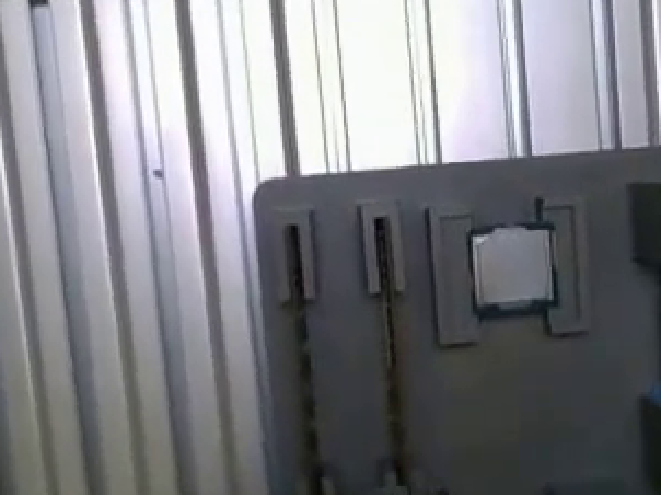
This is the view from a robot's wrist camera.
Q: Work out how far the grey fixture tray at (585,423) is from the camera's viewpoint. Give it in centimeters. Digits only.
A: 37
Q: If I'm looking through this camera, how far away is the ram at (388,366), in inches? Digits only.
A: 14
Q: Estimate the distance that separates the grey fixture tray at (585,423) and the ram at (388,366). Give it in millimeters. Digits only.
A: 90
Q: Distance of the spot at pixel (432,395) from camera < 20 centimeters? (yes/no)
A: no
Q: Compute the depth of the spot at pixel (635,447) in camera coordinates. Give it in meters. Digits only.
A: 0.37
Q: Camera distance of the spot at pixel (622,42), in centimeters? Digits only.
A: 37
